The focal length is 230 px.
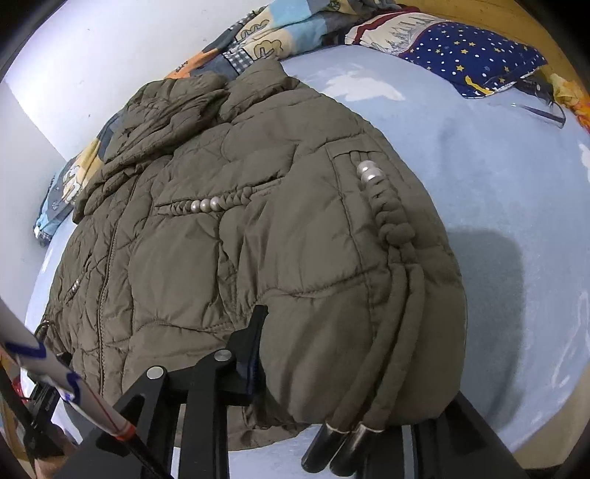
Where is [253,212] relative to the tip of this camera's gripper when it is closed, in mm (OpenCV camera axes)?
(-24, -62, 6)

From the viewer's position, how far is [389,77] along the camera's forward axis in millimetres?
253

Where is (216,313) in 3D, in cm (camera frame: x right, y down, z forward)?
(-4.1, 3.3, 11.7)

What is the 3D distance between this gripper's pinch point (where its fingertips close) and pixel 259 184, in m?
0.087

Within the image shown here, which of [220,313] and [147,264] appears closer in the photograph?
[220,313]

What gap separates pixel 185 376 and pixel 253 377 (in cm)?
2.5

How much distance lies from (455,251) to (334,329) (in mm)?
101

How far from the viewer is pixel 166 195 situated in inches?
7.40

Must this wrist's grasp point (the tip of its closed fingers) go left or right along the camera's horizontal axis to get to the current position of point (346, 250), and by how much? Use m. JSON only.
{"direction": "right", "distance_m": 0.018}

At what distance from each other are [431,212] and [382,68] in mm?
394

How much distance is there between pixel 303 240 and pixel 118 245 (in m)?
0.203

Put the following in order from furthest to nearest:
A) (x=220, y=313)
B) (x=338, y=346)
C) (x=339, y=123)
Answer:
(x=339, y=123)
(x=220, y=313)
(x=338, y=346)

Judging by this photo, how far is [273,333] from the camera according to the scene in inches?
3.12

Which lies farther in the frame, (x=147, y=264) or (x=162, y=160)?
(x=162, y=160)

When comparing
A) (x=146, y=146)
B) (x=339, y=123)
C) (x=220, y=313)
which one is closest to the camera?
(x=220, y=313)

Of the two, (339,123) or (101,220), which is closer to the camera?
(339,123)

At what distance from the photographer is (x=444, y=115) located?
0.175 metres

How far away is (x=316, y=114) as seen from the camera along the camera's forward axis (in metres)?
0.160

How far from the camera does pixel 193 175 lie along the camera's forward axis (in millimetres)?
188

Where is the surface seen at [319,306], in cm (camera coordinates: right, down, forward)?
(0.9, 1.7, 7.3)

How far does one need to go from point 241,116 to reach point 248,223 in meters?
0.183

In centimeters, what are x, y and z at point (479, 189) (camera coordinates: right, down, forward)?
(14.4, -4.9, 12.3)

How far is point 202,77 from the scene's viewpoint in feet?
0.940

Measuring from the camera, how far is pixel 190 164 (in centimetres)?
20.5

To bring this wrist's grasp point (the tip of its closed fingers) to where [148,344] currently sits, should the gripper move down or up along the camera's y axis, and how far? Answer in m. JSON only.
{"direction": "down", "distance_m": 0.023}

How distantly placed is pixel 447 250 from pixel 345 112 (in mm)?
133

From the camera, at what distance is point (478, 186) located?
12.4 cm
